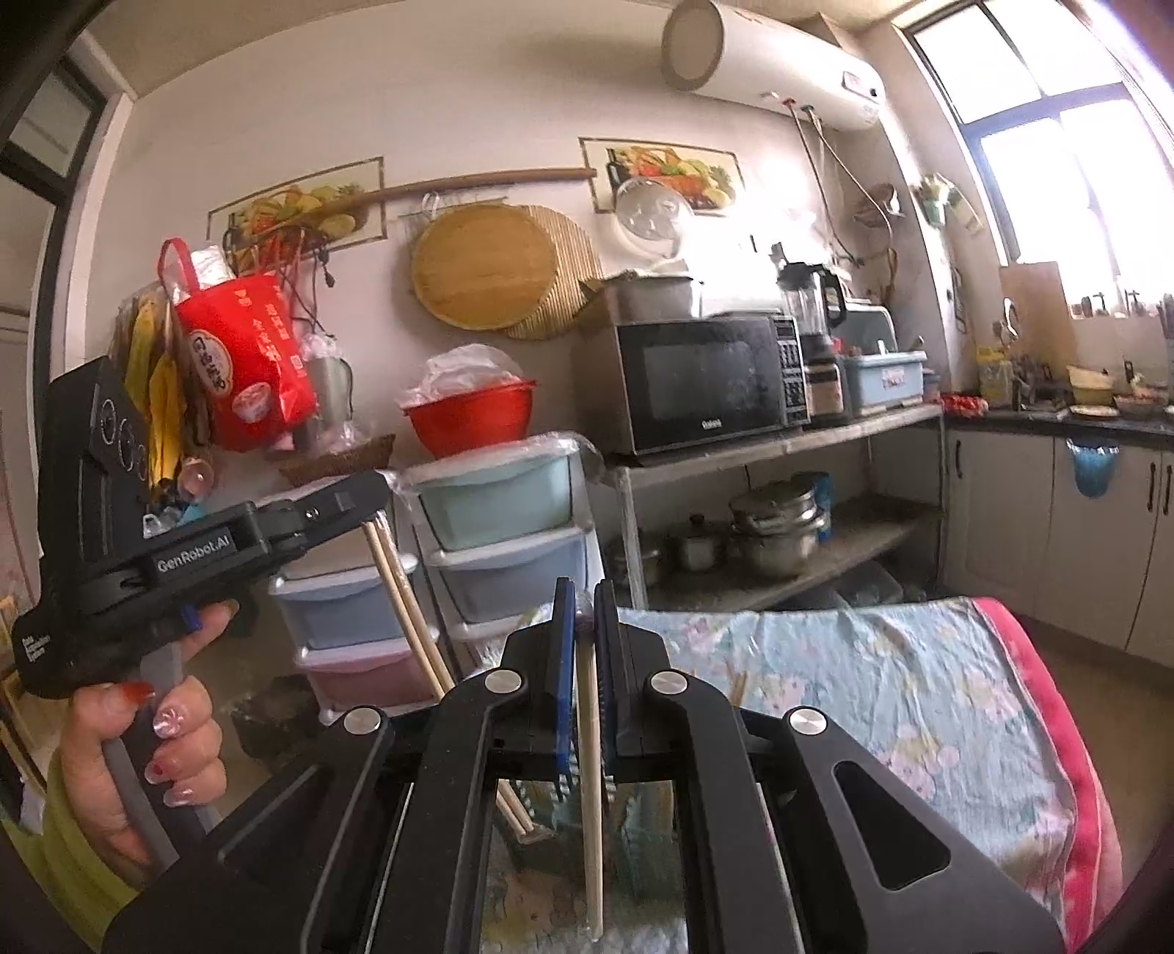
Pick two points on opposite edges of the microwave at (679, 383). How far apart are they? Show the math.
True size ≈ 25.7 cm
Opposite edges: (674, 320), (685, 447)
Apparent size = √((685 − 674)² + (447 − 320)²) = 127 px
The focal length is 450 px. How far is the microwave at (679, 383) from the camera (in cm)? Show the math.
Distance from the camera = focal length × true size ÷ apparent size = 450 × 25.7 ÷ 127 = 91.1 cm
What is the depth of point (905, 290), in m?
1.312
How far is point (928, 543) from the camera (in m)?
1.202
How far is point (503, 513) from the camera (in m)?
0.826
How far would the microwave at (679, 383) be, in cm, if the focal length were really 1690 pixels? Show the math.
Distance from the camera = focal length × true size ÷ apparent size = 1690 × 25.7 ÷ 127 = 342.0 cm
